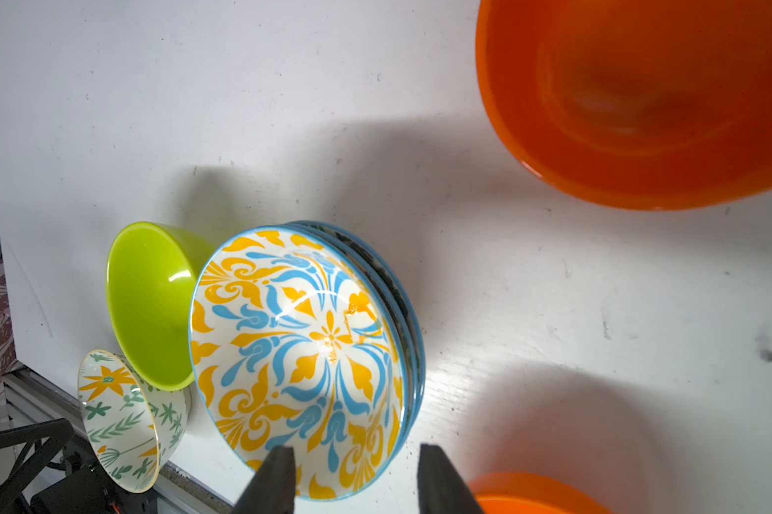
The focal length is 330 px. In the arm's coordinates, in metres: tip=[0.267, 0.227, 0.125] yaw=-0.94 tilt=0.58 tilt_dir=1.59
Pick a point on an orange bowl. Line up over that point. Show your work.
Orange bowl: at (656, 87)
Where the gripper would land: (400, 404)
Offset right in the picture ≈ 0.079 m
Offset up in the picture ≈ 0.115 m
Picture right, in the arm's axes = (cos(yaw), sin(yaw)) = (cos(-0.94), sin(-0.94)) = (0.590, -0.808)
Picture up, in the arm's axes = (-sin(yaw), cos(yaw)) = (0.808, 0.590)
Move = offset right × picture right + offset up × picture up = 0.079 × (0.590, -0.808) + 0.115 × (0.808, 0.590) = (0.140, 0.004) m
New position = tip + move = (0.267, 0.227) + (0.140, 0.004) = (0.407, 0.231) m
Distance to move = √(0.140² + 0.004²) = 0.140 m
Lined up before the move (within 0.02 m)? 0.140 ≥ 0.02, so no
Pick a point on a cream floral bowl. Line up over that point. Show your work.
Cream floral bowl: at (298, 364)
Where the gripper would land: (400, 404)
Offset right in the picture ≈ -0.075 m
Offset up in the picture ≈ -0.013 m (measured in the arm's xy plane; from this camera angle, the point appears above the landing spot)
Picture right, in the arm's axes = (cos(yaw), sin(yaw)) = (cos(-0.94), sin(-0.94)) = (0.590, -0.808)
Picture up, in the arm's axes = (-sin(yaw), cos(yaw)) = (0.808, 0.590)
Move = offset right × picture right + offset up × picture up = -0.075 × (0.590, -0.808) + (-0.013) × (0.808, 0.590) = (-0.055, 0.053) m
New position = tip + move = (0.267, 0.227) + (-0.055, 0.053) = (0.212, 0.280) m
Distance to move = √((-0.055)² + 0.053²) = 0.076 m
Lined up before the move (within 0.02 m)? 0.076 ≥ 0.02, so no
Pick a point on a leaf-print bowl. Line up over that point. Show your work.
Leaf-print bowl: at (132, 416)
Where the gripper would land: (400, 404)
Offset right in the picture ≈ -0.288 m
Offset up in the picture ≈ -0.111 m
Picture right, in the arm's axes = (cos(yaw), sin(yaw)) = (cos(-0.94), sin(-0.94)) = (0.590, -0.808)
Picture up, in the arm's axes = (-sin(yaw), cos(yaw)) = (0.808, 0.590)
Move = offset right × picture right + offset up × picture up = -0.288 × (0.590, -0.808) + (-0.111) × (0.808, 0.590) = (-0.260, 0.167) m
New position = tip + move = (0.267, 0.227) + (-0.260, 0.167) = (0.007, 0.394) m
Distance to move = √((-0.260)² + 0.167²) = 0.309 m
Lined up before the move (within 0.02 m)? 0.309 ≥ 0.02, so no
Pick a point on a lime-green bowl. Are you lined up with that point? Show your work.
Lime-green bowl: at (159, 256)
Where the gripper would land: (400, 404)
Offset right in the picture ≈ -0.213 m
Offset up in the picture ≈ 0.038 m
Picture right, in the arm's axes = (cos(yaw), sin(yaw)) = (cos(-0.94), sin(-0.94)) = (0.590, -0.808)
Picture up, in the arm's axes = (-sin(yaw), cos(yaw)) = (0.808, 0.590)
Move = offset right × picture right + offset up × picture up = -0.213 × (0.590, -0.808) + 0.038 × (0.808, 0.590) = (-0.095, 0.195) m
New position = tip + move = (0.267, 0.227) + (-0.095, 0.195) = (0.172, 0.422) m
Distance to move = √((-0.095)² + 0.195²) = 0.217 m
Lined up (within 0.02 m)? 0.217 ≥ 0.02, so no
